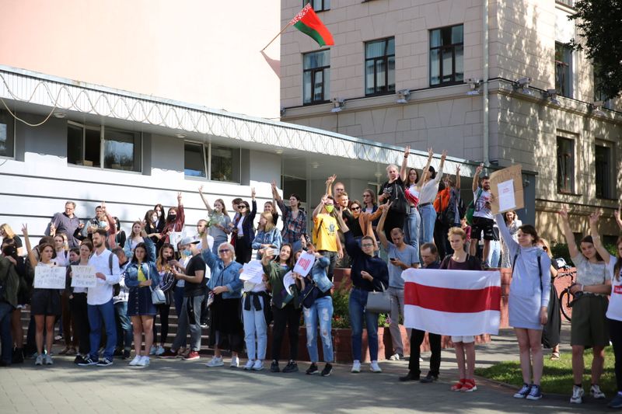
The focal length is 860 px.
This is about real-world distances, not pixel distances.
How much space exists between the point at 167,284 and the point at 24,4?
8047 millimetres

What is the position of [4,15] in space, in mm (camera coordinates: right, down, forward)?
(-6659, -4169, 18719)

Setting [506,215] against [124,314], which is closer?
[124,314]

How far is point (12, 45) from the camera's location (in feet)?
61.7

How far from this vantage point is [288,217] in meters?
16.8

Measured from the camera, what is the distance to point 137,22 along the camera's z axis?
69.1 ft

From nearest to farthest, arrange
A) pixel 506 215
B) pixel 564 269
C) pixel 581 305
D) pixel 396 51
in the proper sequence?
pixel 581 305 < pixel 506 215 < pixel 564 269 < pixel 396 51

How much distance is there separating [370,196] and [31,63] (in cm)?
834

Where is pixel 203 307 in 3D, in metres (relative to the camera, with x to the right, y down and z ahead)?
(-1.81, 1.69, 14.49)

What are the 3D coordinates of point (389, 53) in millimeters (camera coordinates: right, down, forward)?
(3069, -5957, 33531)

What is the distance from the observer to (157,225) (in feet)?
59.6

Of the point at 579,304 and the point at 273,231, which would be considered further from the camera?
the point at 273,231

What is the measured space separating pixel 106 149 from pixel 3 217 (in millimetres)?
3093

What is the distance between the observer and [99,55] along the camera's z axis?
2017cm

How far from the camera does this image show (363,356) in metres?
13.8

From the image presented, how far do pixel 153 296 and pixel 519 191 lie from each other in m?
6.23

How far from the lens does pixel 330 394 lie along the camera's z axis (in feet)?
35.6

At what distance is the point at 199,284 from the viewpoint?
1441cm

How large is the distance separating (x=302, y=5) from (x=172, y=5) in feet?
47.8

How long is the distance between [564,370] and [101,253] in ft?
24.1

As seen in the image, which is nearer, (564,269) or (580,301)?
(580,301)

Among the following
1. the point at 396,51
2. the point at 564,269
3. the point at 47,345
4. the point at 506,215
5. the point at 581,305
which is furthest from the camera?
the point at 396,51

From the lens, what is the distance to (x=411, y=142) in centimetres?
3247
